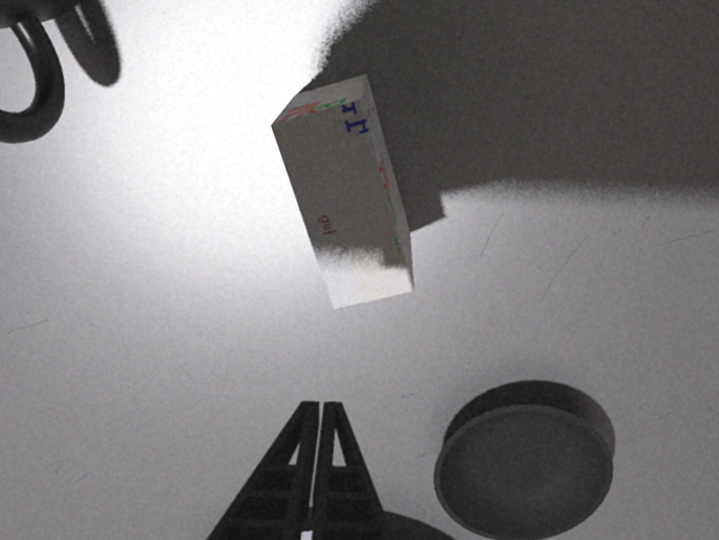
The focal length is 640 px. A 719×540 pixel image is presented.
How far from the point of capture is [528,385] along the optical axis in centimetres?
31.1

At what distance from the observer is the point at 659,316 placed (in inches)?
11.48

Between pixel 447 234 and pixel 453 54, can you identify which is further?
pixel 447 234

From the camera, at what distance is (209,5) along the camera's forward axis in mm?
245

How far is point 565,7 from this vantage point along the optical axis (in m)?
0.239

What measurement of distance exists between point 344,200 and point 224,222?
0.285ft

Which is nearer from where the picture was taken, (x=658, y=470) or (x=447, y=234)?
(x=447, y=234)

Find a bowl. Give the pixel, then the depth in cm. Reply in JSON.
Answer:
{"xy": [523, 473], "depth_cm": 32.9}

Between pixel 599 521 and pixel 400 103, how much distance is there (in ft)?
0.819

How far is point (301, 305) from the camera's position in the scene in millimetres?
298

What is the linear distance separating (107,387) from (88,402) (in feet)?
0.050

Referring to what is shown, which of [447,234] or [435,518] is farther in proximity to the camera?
[435,518]

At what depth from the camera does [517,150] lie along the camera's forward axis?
10.33 inches

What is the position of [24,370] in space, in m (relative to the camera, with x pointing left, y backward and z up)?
(0.168, -0.321, -0.050)

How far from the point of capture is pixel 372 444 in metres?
0.331

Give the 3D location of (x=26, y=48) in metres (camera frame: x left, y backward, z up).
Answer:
(0.119, -0.228, 0.079)

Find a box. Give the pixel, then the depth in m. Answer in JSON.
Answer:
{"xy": [346, 191], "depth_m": 0.214}

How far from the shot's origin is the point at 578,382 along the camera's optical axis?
1.013 ft

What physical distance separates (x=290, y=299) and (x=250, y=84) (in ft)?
0.321
